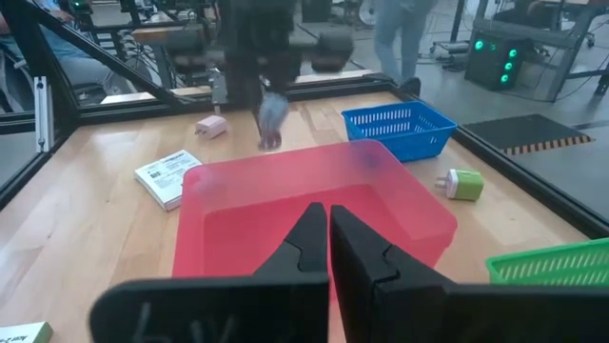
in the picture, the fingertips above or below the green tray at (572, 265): above
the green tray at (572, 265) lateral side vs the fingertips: right
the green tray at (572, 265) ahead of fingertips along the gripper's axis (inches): 5.3
